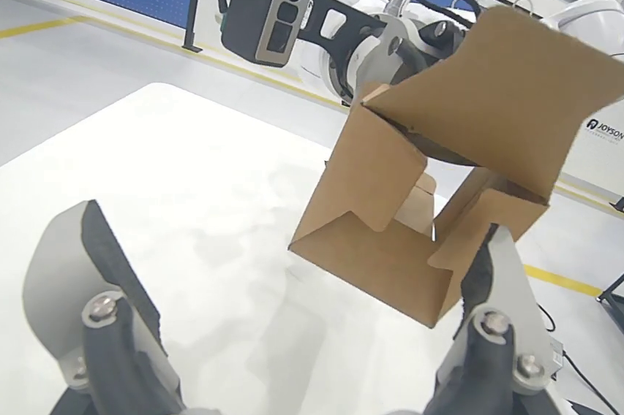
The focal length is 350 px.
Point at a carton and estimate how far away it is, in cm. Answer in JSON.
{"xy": [515, 93], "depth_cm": 9.2}
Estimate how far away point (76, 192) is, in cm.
32.5
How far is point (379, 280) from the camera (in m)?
0.163
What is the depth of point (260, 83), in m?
2.799
